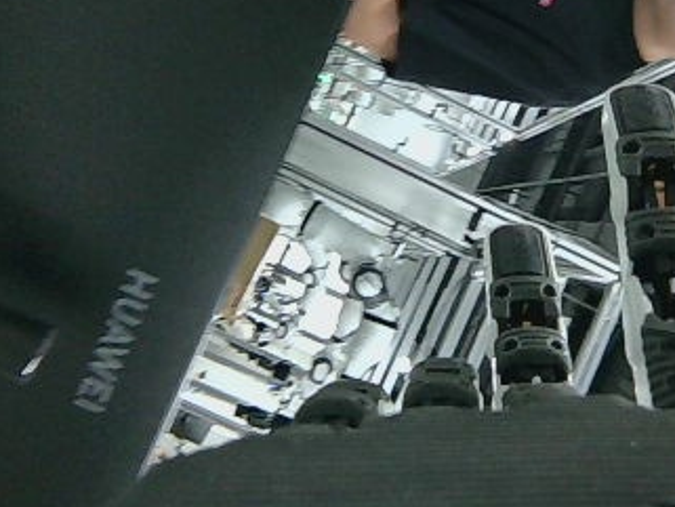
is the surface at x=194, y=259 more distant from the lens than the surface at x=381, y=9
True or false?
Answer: False.
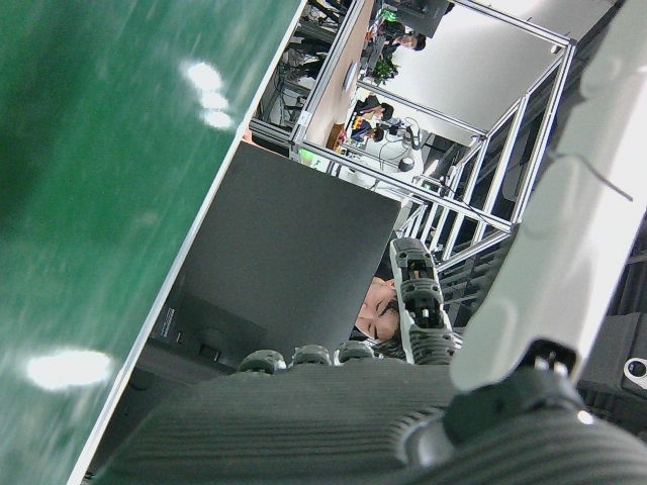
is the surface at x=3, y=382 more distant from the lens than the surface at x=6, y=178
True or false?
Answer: True.
